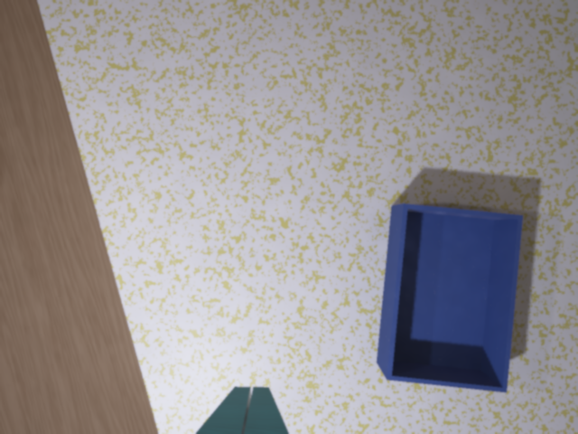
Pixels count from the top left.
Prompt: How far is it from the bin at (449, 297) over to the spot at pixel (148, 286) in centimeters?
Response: 36.5

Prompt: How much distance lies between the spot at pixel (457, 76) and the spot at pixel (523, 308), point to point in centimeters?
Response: 29.3

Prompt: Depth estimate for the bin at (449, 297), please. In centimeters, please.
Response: 45.5

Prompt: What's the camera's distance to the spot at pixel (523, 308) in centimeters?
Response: 45.7

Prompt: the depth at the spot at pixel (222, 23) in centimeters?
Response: 46.7

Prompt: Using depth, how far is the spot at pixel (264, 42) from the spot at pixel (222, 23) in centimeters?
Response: 5.6

